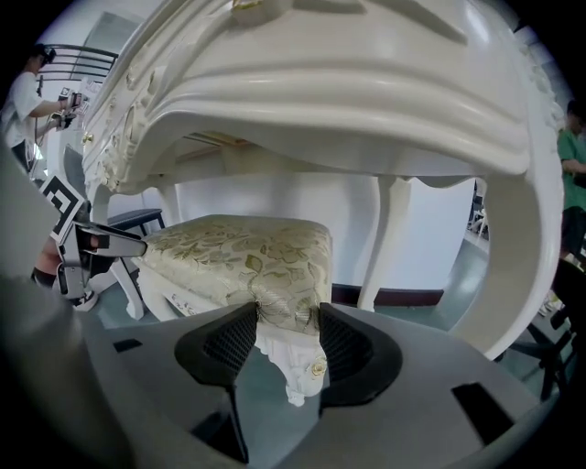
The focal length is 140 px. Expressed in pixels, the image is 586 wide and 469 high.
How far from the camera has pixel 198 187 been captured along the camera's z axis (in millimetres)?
540

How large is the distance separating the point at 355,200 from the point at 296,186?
0.698 ft

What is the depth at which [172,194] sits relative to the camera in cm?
51.2

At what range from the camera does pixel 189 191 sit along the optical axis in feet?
1.83

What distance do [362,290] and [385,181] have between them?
0.42 metres

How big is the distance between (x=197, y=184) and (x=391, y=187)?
2.433 ft

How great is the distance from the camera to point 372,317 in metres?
0.07

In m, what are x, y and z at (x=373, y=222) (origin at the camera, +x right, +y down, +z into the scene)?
(0.285, -0.043, 0.457)

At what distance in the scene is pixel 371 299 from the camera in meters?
0.48

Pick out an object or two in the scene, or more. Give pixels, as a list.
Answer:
- carved white leg (298, 366)

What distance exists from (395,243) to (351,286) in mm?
310

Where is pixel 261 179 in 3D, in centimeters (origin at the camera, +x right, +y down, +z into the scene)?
(-12.1, -20.1, 48.6)

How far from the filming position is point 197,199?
56.6 centimetres

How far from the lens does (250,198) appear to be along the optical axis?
0.52 m

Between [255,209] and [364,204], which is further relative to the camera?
[255,209]

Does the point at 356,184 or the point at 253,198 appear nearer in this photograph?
the point at 356,184

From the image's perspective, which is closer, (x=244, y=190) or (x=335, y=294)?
(x=244, y=190)

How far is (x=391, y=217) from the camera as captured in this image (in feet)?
1.11
